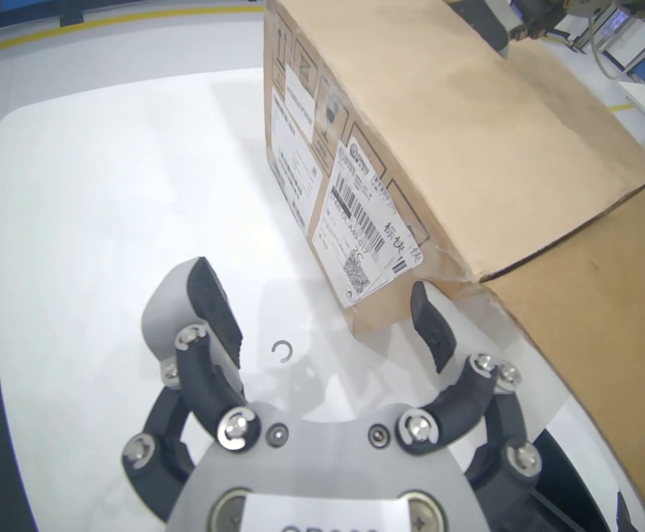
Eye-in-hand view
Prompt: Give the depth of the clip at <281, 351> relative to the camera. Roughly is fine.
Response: The clip at <281, 351> has a depth from the camera of 22 cm.

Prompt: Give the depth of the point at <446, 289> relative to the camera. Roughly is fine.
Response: The point at <446, 289> has a depth from the camera of 11 cm.

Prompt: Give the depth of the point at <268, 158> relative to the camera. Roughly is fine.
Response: The point at <268, 158> has a depth from the camera of 28 cm.

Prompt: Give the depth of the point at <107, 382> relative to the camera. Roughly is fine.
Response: The point at <107, 382> has a depth from the camera of 18 cm.

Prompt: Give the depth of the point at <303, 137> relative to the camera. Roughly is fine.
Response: The point at <303, 137> has a depth from the camera of 18 cm.

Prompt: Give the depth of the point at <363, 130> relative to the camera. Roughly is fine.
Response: The point at <363, 130> has a depth from the camera of 12 cm.

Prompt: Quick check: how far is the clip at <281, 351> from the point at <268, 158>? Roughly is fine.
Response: A straight line from the clip at <281, 351> to the point at <268, 158> would be 22 cm long.

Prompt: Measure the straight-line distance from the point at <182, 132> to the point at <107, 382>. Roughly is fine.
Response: A straight line from the point at <182, 132> to the point at <107, 382> would be 27 cm long.

